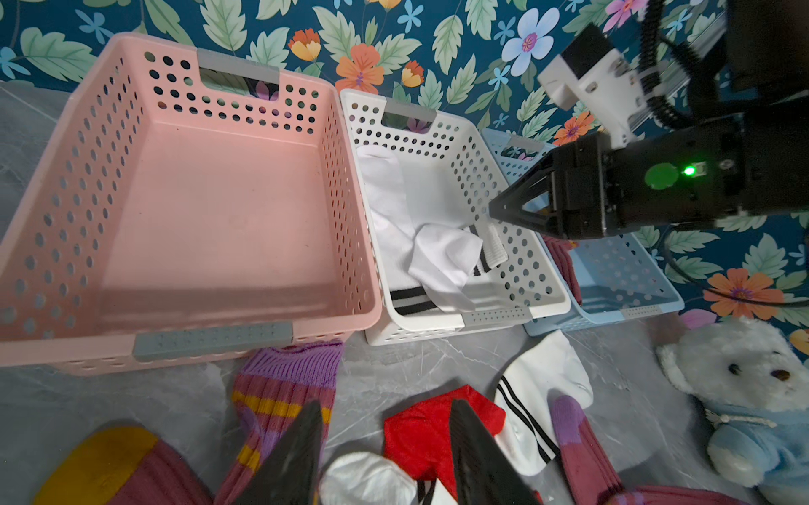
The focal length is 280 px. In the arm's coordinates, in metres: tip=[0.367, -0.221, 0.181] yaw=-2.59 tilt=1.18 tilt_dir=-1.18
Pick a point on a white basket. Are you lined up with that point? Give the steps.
White basket: at (453, 177)
Going straight down, the gripper lands at: (314, 462)
Offset right in the picture ≈ 0.160 m
Offset up in the picture ≈ 0.362 m
Picture right, in the arm's axes = (cos(yaw), sin(yaw)) = (cos(-2.59), sin(-2.59)) = (-0.852, -0.524)
Picture up, in the arm's axes = (-sin(yaw), cos(yaw)) = (0.524, -0.852)
Move = offset right × picture right + offset up × picture up = 0.160 × (-0.852, -0.524) + 0.362 × (0.524, -0.852) = (0.053, -0.392) m
Target = tip + move = (0.367, -0.221) + (0.053, -0.392) = (0.420, -0.613) m
Distance to move = √(0.053² + (-0.392)²) = 0.396 m
Lined up (within 0.02 m)? 0.396 ≥ 0.02, so no
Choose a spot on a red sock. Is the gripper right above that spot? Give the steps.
Red sock: at (594, 481)
Going straight down, the gripper lands at: (314, 462)
Offset right in the picture ≈ 0.276 m
Offset up in the picture ≈ -0.009 m
Picture right, in the arm's axes = (cos(yaw), sin(yaw)) = (cos(-2.59), sin(-2.59)) = (-0.852, -0.524)
Picture up, in the arm's axes = (-sin(yaw), cos(yaw)) = (0.524, -0.852)
Move = offset right × picture right + offset up × picture up = 0.276 × (-0.852, -0.524) + (-0.009) × (0.524, -0.852) = (-0.240, -0.137) m
Target = tip + move = (0.367, -0.221) + (-0.240, -0.137) = (0.127, -0.358) m
Distance to move = √((-0.240)² + (-0.137)²) = 0.276 m
Lined up (within 0.02 m)? 0.276 ≥ 0.02, so no
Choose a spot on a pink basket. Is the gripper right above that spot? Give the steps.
Pink basket: at (189, 219)
Going straight down, the gripper lands at: (314, 462)
Offset right in the picture ≈ -0.151 m
Offset up in the picture ≈ 0.178 m
Picture right, in the arm's axes = (cos(yaw), sin(yaw)) = (cos(-2.59), sin(-2.59)) = (-0.852, -0.524)
Picture up, in the arm's axes = (-sin(yaw), cos(yaw)) = (0.524, -0.852)
Move = offset right × picture right + offset up × picture up = -0.151 × (-0.852, -0.524) + 0.178 × (0.524, -0.852) = (0.222, -0.073) m
Target = tip + move = (0.367, -0.221) + (0.222, -0.073) = (0.589, -0.294) m
Distance to move = √(0.222² + (-0.073)²) = 0.234 m
Lined up (within 0.02 m)? 0.234 ≥ 0.02, so no
